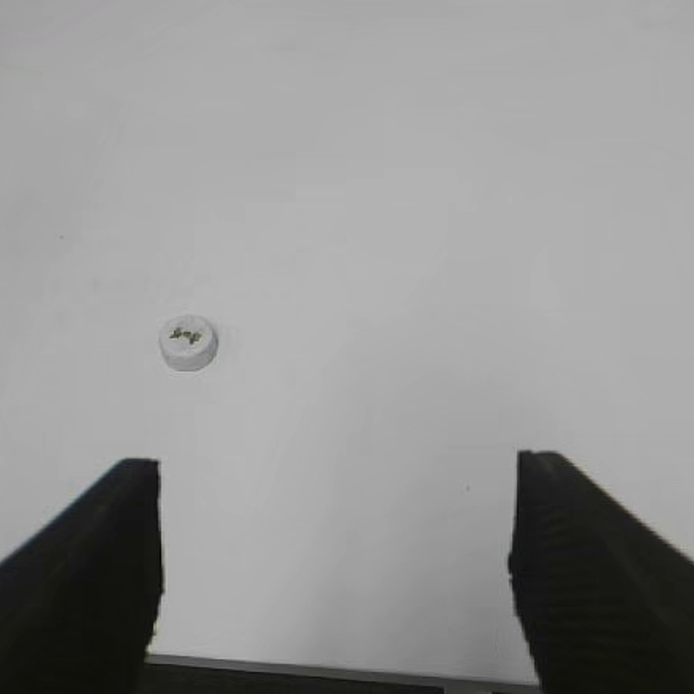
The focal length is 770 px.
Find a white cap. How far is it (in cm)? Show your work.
Pixel: (190, 343)
Opposite edges: (162, 350), (215, 335)
Span in pixels = sqrt((215 - 162)^2 + (350 - 335)^2) = 55 px
Actual span: about 2.8 cm
Depth = focal length * actual span / span in pixels = 770 * 2.8 / 55 = 39.2 cm
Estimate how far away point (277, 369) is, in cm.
41.2
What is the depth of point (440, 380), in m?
0.410
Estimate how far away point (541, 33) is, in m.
0.601
